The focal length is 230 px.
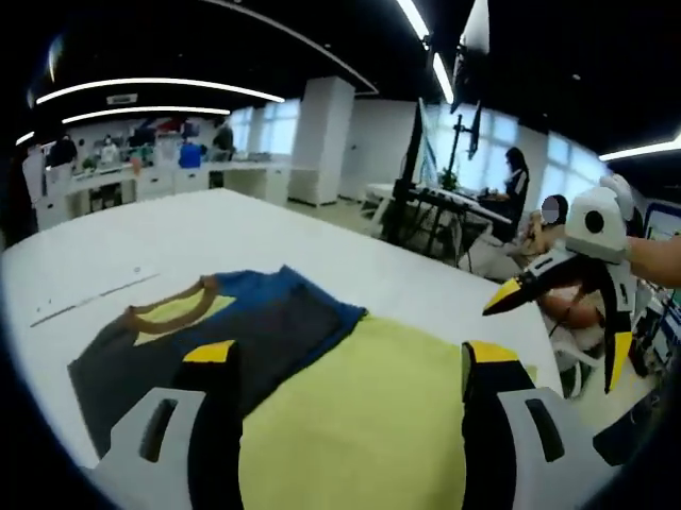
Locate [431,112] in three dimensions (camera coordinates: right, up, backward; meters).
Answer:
(1.614, 2.751, -3.672)

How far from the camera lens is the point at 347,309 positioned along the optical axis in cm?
26.8

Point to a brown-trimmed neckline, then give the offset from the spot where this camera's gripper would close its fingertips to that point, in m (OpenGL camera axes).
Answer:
(170, 313), offset (-0.199, -0.021, -0.062)

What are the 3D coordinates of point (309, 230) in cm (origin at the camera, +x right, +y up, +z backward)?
(-10.1, 5.0, -55.0)

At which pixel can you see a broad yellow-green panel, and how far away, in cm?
[362,404], 16.0 cm

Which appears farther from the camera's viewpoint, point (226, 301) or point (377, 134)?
point (377, 134)

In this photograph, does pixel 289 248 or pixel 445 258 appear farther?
pixel 445 258

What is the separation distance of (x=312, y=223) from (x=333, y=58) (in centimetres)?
355.6

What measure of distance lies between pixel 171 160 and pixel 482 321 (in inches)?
97.13

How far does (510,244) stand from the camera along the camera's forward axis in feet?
4.400

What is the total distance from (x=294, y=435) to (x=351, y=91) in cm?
481.7

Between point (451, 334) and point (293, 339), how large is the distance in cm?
19.9

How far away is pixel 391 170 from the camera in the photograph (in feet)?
13.878

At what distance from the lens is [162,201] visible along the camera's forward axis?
58.2cm

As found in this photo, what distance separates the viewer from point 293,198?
4056mm

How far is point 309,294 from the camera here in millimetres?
282

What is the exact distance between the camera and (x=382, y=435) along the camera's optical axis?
0.434 feet

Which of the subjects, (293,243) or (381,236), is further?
(381,236)

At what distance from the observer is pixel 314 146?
3.733 metres
